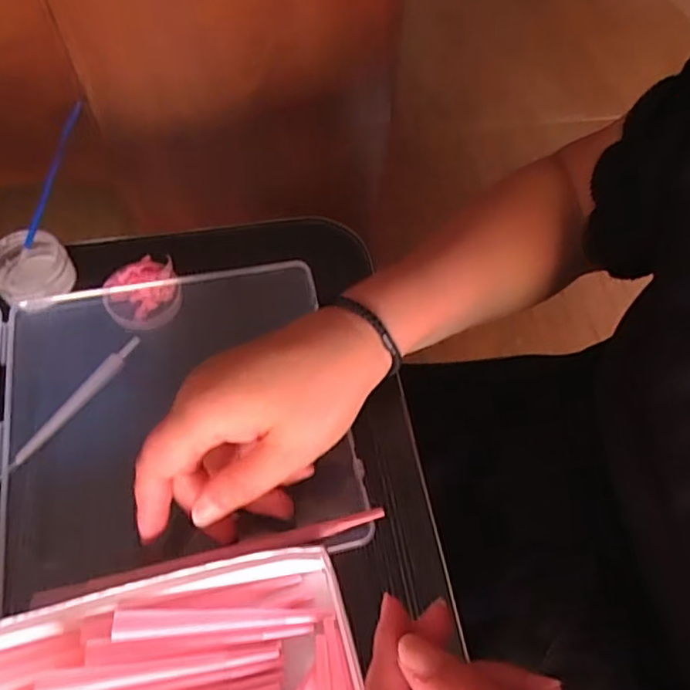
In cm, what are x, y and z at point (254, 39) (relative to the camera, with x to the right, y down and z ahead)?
(-9.6, -32.2, 61.7)

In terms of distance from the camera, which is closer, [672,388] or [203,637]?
[672,388]

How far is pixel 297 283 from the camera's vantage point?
421 mm

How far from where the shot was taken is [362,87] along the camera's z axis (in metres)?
0.70

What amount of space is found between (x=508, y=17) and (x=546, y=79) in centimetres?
21.7

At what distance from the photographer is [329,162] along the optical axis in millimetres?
789

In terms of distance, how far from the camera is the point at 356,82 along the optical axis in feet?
2.27

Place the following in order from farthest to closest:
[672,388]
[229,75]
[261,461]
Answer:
[229,75] → [261,461] → [672,388]

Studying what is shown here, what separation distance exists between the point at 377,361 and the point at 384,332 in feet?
0.05

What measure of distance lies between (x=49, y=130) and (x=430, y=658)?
2.368 feet

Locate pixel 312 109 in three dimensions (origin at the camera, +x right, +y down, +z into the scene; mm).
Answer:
(-40, -287, 715)

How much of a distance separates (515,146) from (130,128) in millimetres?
993

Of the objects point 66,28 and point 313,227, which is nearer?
point 313,227

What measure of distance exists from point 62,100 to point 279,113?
24.6 cm

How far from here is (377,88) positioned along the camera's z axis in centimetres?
70.4

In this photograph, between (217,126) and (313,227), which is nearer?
(313,227)

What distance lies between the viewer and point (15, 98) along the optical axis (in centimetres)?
66.5

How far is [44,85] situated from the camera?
2.121 ft

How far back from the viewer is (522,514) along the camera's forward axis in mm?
368

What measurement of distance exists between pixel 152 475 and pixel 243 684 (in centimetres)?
11.0

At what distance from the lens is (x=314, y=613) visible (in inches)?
11.87

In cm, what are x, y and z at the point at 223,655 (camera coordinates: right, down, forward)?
(-5.9, 15.2, 28.6)

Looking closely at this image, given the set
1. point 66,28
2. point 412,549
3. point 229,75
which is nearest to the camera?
point 412,549
